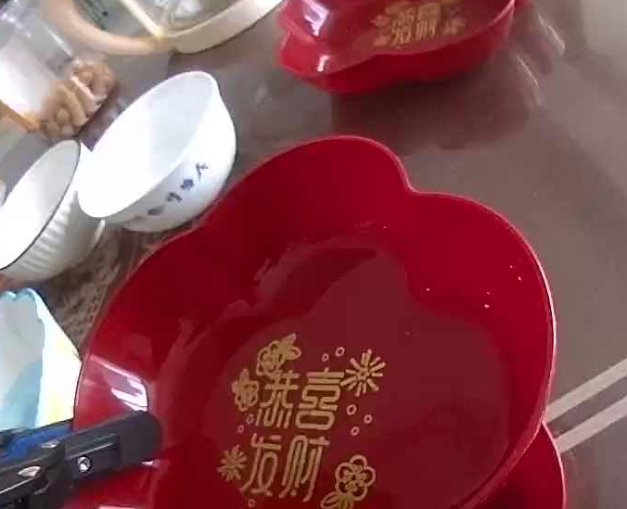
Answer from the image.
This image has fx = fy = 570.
How far would I have to move to get from the spot at 78,439 to the spot at 582,177 in a straight line (m)? Format: JSON

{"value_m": 0.24}

How far would I have to move to get from the spot at 247,69 to the spot at 14,270 in a straight line (m)? Format: JSON

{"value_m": 0.23}

How far would I have to move to get from the spot at 432,208 to the spot at 85,417 in a straight line (m)? Format: JSON

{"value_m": 0.15}

From where this photo was taken, how far away is the spot at 432,208 (m)? Format: JSON

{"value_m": 0.17}

Give me the depth of the spot at 504,257. Measure in m. Format: JSON

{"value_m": 0.15}

Is the spot at 247,69 or the spot at 14,270 the nearer one? Format: JSON

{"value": "spot at 14,270"}

